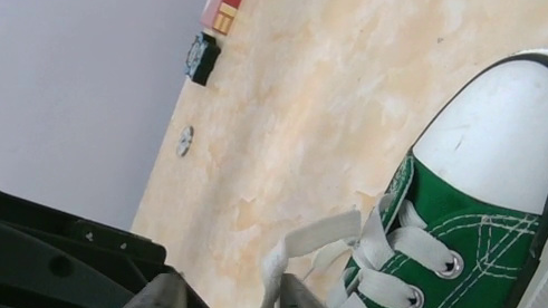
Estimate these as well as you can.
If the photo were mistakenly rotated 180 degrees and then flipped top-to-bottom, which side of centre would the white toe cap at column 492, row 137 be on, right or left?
left
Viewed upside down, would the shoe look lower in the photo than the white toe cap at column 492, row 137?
no
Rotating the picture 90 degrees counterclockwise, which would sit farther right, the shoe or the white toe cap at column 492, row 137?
the shoe
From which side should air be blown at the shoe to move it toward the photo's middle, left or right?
right
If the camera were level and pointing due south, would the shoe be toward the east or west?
west
